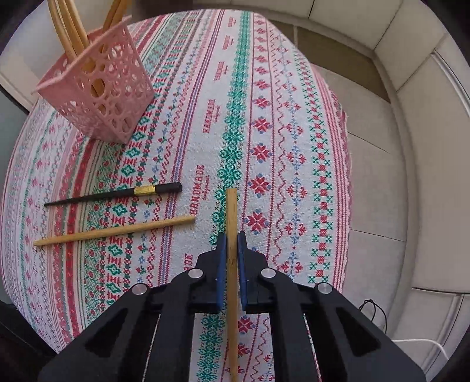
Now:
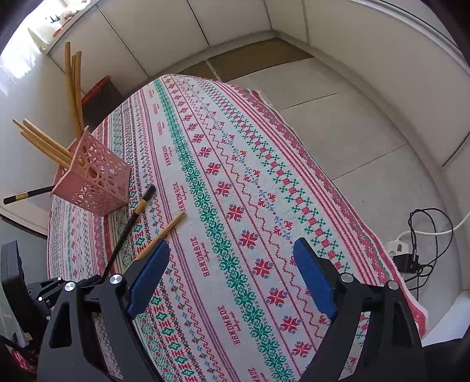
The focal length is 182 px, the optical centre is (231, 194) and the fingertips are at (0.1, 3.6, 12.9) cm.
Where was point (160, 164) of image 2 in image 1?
[194, 121]
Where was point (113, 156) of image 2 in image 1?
[140, 71]
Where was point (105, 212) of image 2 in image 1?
[93, 135]
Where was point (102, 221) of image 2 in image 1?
[86, 142]
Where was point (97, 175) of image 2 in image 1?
[103, 93]
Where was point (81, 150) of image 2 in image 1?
[98, 49]
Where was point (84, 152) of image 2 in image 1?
[101, 53]
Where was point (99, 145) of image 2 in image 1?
[130, 48]
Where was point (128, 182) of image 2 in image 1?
[141, 114]
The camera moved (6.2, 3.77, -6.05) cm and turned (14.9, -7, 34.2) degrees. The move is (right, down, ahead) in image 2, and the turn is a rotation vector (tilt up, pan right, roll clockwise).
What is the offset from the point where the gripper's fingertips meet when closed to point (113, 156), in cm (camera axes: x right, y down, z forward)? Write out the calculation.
Same point in image 1: (140, 71)
Lens distortion: noticeable, but triangulation still works here
Without the rotation = (140, 71) rotated by (-14.9, 7, -34.2) degrees = (139, 187)
Parallax in y = 187 - 156 = 31 px
Pixels from centre = 187 - 194 = -7 px
Depth = (focal length * move down - pixels from centre * move ahead) / parallax = (182 * 3.77 - (-7) * (-6.05)) / 31 = (686.14 - 42.35) / 31 = 643.79 / 31 = 20.8 cm
Right of the camera ≈ -16.3 cm
Down from the camera ≈ -5.3 cm
Offset = (right, down, depth) - fingertips = (-16.3, -5.3, 20.8) - (0.1, 3.6, 12.9) = (-16.4, -8.9, 7.9) cm
Would the fingertips close on that exact spot? no
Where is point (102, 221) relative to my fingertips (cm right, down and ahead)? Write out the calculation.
Same point in image 1: (86, 142)
Lens distortion: noticeable, but triangulation still works here
Without the rotation = (86, 142) rotated by (-14.9, 7, -34.2) degrees = (126, 268)
Parallax in y = 268 - 221 = 47 px
Pixels from centre = 268 - 194 = 74 px
Depth = (focal length * move down - pixels from centre * move ahead) / parallax = (182 * 3.77 - 74 * (-6.05)) / 47 = (686.14 - (-447.7)) / 47 = 1133.84 / 47 = 24.1 cm
Right of the camera ≈ -21.3 cm
Down from the camera ≈ 4.4 cm
Offset = (right, down, depth) - fingertips = (-21.3, 4.4, 24.1) - (0.1, 3.6, 12.9) = (-21.4, 0.8, 11.2) cm
Would the fingertips close on that exact spot? no
